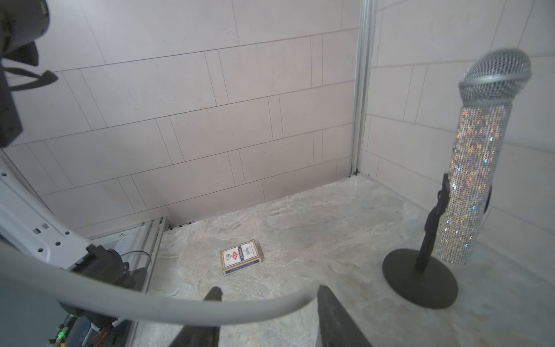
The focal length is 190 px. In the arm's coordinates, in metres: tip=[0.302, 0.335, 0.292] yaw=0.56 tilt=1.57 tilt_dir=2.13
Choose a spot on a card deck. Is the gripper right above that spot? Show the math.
Card deck: pixel (242, 257)
Spot straight below the gripper: (271, 295)
Error right in the picture ≈ -0.101 m
Error up in the picture ≈ 0.278 m
Picture right, in the arm's axes = (cos(yaw), sin(yaw)) = (cos(0.56), sin(0.56)) = (0.847, 0.531)
Picture up, in the arm's axes = (-sin(yaw), cos(yaw)) = (-0.531, 0.847)
Move = error right × picture right + error up × picture up = -0.101 × (0.847, 0.531) + 0.278 × (-0.531, 0.847) = (-0.233, 0.182) m
New position = tip + move = (0.302, 0.335) + (-0.233, 0.182) = (0.069, 0.517) m
Length of the move = √((-0.233)² + 0.182²) = 0.296 m
Lined up (within 0.02 m)? 0.296 ≥ 0.02, so no
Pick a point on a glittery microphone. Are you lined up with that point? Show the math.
Glittery microphone: pixel (480, 164)
Spot straight below the gripper: (271, 295)
Error right in the picture ≈ 0.232 m
Error up in the picture ≈ 0.140 m
Picture right, in the arm's axes = (cos(yaw), sin(yaw)) = (cos(0.56), sin(0.56)) = (0.847, 0.531)
Picture up, in the arm's axes = (-sin(yaw), cos(yaw)) = (-0.531, 0.847)
Move = error right × picture right + error up × picture up = 0.232 × (0.847, 0.531) + 0.140 × (-0.531, 0.847) = (0.122, 0.242) m
New position = tip + move = (0.302, 0.335) + (0.122, 0.242) = (0.424, 0.577) m
Length of the move = √(0.122² + 0.242²) = 0.271 m
Lined up (within 0.02 m)? 0.271 ≥ 0.02, so no
